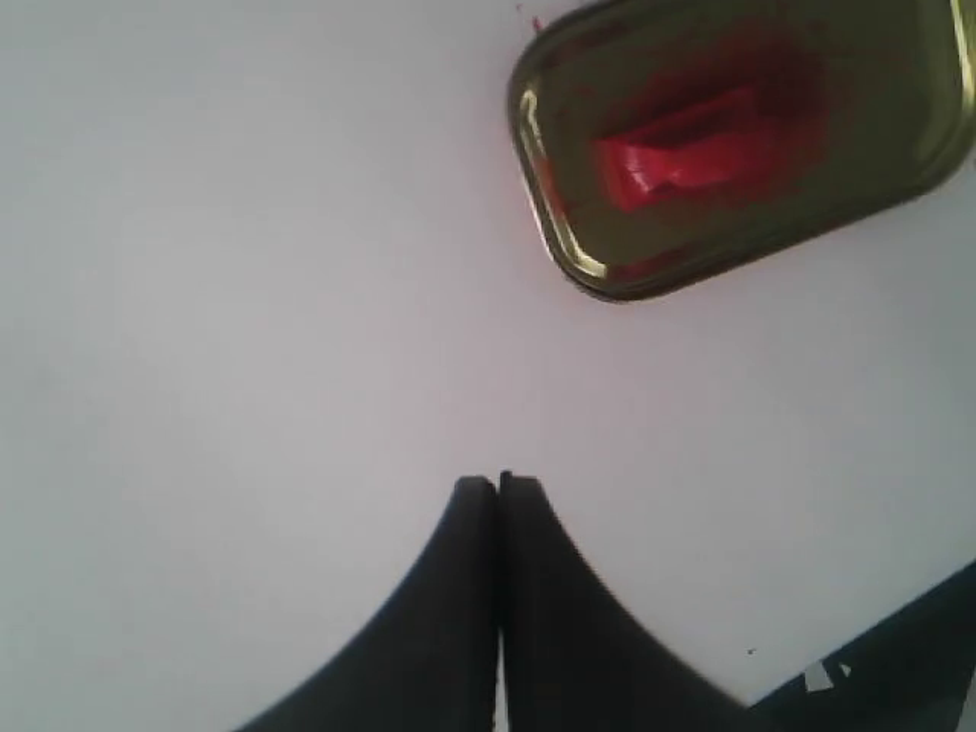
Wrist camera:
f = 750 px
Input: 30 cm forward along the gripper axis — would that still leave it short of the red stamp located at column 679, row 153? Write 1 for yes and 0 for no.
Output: 0
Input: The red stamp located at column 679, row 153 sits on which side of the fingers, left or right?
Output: It's right for the red stamp located at column 679, row 153.
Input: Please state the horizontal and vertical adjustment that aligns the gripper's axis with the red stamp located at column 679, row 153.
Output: It's 5.6 cm right and 4.3 cm up in the gripper's frame.
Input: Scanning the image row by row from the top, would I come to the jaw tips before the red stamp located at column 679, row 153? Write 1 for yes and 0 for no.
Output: 0.
